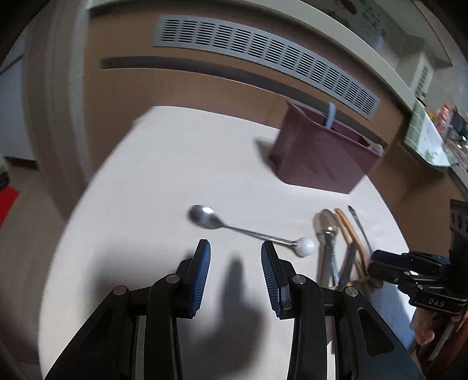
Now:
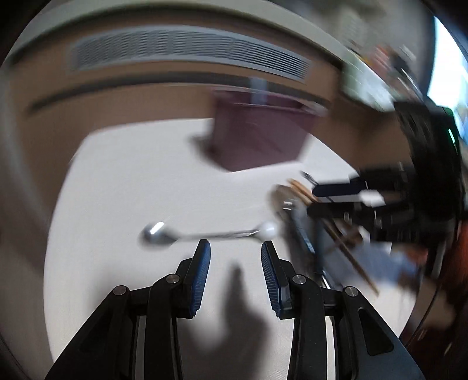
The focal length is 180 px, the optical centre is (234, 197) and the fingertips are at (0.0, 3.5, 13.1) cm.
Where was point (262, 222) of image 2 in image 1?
[303, 237]
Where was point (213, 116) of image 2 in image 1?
[280, 127]
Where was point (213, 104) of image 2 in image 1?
[283, 116]
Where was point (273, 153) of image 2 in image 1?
[327, 179]
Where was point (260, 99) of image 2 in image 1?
[327, 123]
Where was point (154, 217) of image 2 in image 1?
[203, 201]
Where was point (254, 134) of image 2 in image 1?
[314, 156]
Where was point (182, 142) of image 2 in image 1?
[247, 142]
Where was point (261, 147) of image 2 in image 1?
[317, 170]
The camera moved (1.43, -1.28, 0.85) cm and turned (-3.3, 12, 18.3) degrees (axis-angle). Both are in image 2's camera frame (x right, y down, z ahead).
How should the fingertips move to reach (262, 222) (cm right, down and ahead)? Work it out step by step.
In image 1: (303, 237)
Lens distortion: too large to triangulate
Depth ≈ 20.9 cm
Right of the camera = (x - centre x) × depth / focal length = (262 - 234) × 20.9 / 180 = 3.3 cm
Down from the camera = (y - centre y) × depth / focal length = (222 - 197) × 20.9 / 180 = 2.9 cm
Offset = (right, down, depth) - fingertips = (3.3, 2.9, 20.9) - (0.0, 3.5, 13.1) = (3.3, -0.6, 7.8) cm
Between the fingers? no
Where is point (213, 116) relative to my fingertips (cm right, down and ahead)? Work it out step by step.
In image 1: (280, 127)
Lens distortion: small
Corrected for the turn = (280, 127) rotated by (3.3, -12, -18.3) degrees = (217, 111)
Shift in y = 111 - 116 = -5 px, too small to triangulate
Depth ≈ 25.1 cm
Right of the camera ≈ -3.1 cm
Down from the camera ≈ -12.3 cm
Offset = (right, down, depth) - fingertips = (-3.1, -12.3, 25.1) - (0.0, 3.5, 13.1) = (-3.1, -15.8, 12.0) cm
Between the fingers? no
